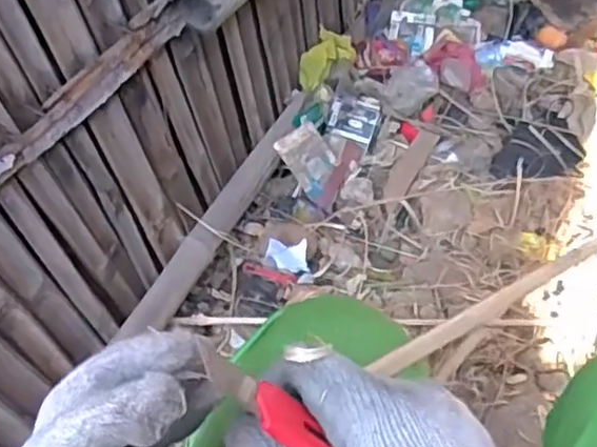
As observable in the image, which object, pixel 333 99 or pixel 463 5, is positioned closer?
pixel 333 99

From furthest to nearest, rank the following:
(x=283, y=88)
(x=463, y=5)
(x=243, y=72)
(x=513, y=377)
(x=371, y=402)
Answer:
(x=463, y=5) → (x=283, y=88) → (x=243, y=72) → (x=513, y=377) → (x=371, y=402)

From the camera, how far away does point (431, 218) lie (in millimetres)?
964

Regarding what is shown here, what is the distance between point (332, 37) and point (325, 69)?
0.162ft

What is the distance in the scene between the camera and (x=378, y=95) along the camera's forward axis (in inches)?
42.74

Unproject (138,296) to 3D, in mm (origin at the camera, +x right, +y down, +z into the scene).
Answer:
(-200, 91, 878)

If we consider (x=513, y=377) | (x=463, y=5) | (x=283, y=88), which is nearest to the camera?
(x=513, y=377)

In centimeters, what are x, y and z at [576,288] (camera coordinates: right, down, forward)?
(35.8, 8.4, 88.2)

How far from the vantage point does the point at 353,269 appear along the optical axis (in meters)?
0.971

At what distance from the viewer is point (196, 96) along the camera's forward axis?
885mm

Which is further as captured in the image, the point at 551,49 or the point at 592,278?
the point at 551,49

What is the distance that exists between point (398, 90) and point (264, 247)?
0.328 metres

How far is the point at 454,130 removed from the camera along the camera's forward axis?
1050 mm

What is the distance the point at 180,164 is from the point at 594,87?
635 millimetres

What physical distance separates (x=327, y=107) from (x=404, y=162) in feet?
0.491

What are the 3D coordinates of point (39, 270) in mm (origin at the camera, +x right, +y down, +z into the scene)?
(-270, 49, 737)

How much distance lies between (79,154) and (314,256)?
0.375 metres

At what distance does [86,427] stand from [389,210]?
0.798 meters

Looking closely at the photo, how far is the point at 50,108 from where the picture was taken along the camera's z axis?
669mm

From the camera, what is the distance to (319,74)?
1.071 meters

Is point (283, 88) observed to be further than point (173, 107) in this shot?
Yes

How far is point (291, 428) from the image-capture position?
0.281 meters

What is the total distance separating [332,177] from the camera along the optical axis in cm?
103.9
